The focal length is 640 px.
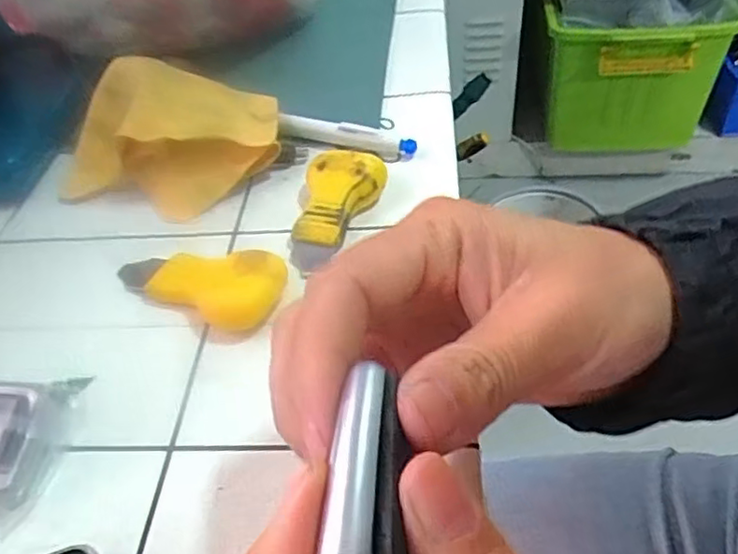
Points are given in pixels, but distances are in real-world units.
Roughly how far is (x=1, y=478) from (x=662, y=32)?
1311 mm

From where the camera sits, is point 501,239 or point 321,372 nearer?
point 321,372

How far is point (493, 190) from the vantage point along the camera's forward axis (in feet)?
5.087

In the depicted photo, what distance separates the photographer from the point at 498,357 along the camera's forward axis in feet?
0.468

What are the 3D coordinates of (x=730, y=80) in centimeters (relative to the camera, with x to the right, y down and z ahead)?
(74.5, -40.5, 131.6)

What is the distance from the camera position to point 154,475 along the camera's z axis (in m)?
0.215

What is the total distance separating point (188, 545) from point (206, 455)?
0.100 feet

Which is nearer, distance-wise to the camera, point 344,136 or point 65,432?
point 65,432

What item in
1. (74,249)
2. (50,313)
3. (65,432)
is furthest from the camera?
(74,249)

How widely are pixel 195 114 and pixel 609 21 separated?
1.139 m

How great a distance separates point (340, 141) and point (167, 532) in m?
0.210

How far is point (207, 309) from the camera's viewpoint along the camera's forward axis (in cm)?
25.2

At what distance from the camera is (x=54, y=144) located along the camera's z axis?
365mm

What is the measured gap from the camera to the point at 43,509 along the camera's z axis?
0.209 meters

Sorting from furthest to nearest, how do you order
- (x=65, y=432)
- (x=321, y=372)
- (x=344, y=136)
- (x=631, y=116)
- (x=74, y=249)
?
1. (x=631, y=116)
2. (x=344, y=136)
3. (x=74, y=249)
4. (x=65, y=432)
5. (x=321, y=372)

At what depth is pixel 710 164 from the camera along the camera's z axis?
1.434 m

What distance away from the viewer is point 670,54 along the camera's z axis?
120.0cm

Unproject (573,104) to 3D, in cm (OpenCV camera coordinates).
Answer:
(41.3, -34.8, 129.1)

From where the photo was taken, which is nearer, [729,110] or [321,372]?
[321,372]

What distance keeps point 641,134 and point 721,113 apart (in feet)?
0.554

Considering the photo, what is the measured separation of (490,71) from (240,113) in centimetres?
110.4

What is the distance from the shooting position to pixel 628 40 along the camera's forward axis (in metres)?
1.203

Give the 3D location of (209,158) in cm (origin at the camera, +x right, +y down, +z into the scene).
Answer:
(-7.7, -5.7, 31.1)
